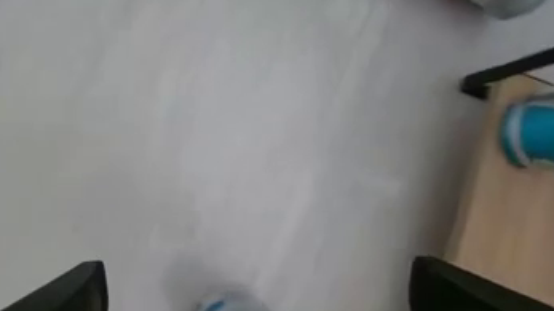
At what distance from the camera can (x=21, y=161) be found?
0.309m

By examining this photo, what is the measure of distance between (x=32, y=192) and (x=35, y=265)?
0.047m

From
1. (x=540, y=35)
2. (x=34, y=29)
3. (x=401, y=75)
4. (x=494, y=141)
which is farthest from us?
(x=540, y=35)

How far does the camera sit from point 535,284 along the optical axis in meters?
0.366

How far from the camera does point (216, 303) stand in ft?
1.022

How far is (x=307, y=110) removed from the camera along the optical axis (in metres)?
0.370

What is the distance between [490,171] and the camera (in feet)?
1.176

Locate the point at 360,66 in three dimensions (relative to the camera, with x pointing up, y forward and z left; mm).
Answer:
(62, 384, -56)

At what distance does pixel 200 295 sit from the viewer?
340mm

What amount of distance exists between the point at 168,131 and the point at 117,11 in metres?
0.083

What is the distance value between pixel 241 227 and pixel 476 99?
201 millimetres

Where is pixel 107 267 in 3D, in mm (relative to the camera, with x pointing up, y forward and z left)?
(-72, 322, 110)

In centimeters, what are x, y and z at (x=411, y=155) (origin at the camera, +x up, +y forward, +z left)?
(-0.1, 39.3, -9.5)

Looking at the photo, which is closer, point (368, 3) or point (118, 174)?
point (118, 174)

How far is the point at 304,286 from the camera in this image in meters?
0.363

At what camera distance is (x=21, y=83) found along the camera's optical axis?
0.312m

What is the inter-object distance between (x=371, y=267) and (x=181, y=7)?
0.731 feet

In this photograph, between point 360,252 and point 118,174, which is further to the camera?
point 360,252

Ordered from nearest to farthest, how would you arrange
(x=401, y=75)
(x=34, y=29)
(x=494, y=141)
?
1. (x=34, y=29)
2. (x=494, y=141)
3. (x=401, y=75)

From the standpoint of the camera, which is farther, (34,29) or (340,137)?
(340,137)

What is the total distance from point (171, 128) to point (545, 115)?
8.83 inches

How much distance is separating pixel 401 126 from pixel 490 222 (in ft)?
0.291

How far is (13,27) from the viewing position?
0.312 metres
